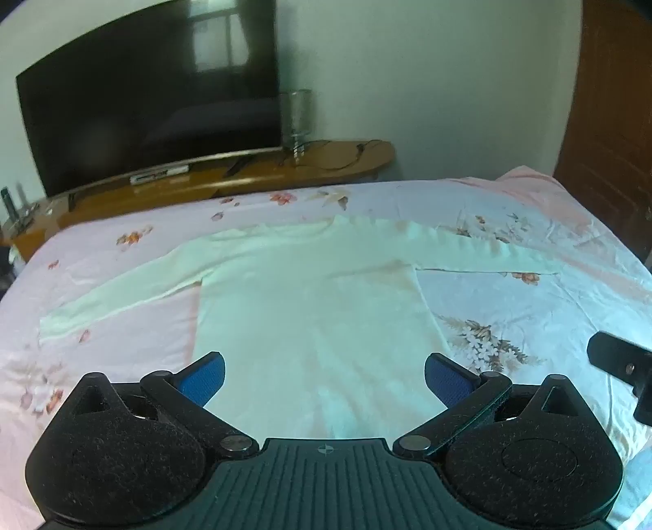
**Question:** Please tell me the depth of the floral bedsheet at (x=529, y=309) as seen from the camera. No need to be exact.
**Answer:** That's 46 cm.

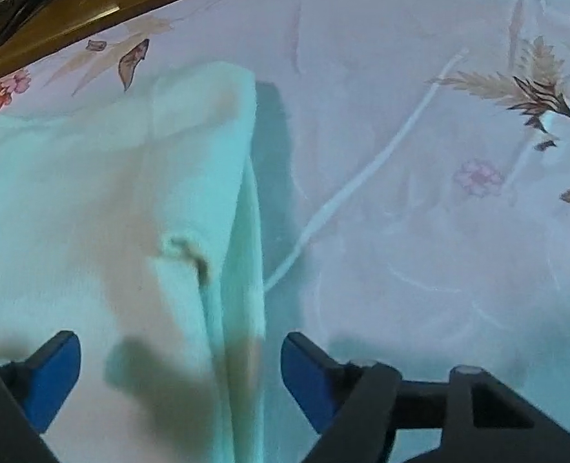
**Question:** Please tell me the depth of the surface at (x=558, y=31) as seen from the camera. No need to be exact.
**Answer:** That's 27 cm.

